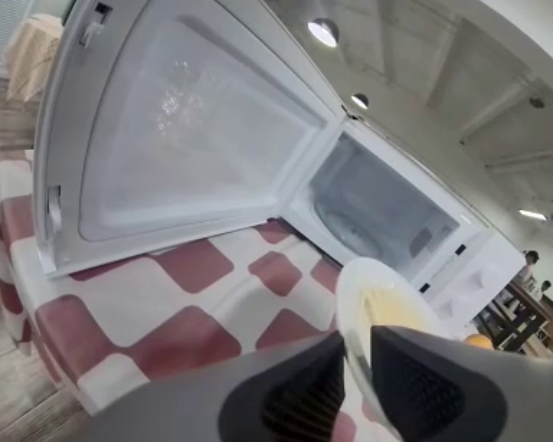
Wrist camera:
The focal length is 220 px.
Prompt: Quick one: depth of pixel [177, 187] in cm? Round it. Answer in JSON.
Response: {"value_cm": 22}

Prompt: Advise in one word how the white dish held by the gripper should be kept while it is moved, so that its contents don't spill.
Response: Level

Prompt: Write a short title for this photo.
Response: Gripper at an open microwave

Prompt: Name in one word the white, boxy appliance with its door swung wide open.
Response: Microwave

